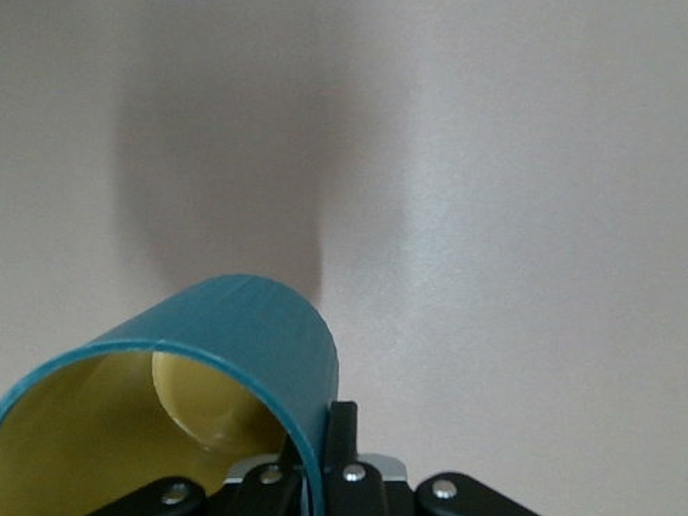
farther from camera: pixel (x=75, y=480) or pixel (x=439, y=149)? pixel (x=439, y=149)
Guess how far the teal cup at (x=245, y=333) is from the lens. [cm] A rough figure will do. 14 cm
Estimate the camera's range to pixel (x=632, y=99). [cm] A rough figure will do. 25 cm
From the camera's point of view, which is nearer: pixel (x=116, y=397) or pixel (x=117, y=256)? pixel (x=116, y=397)
